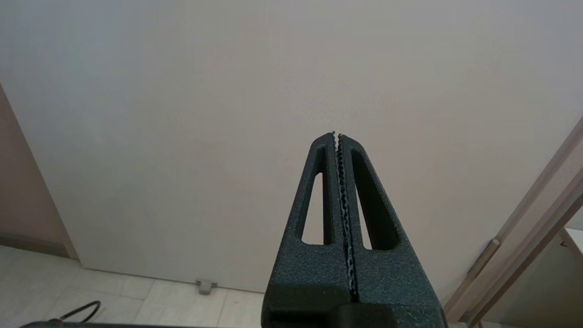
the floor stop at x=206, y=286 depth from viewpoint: 830 millimetres.
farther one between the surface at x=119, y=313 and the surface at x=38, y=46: The surface at x=119, y=313.
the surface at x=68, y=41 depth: 500 millimetres.
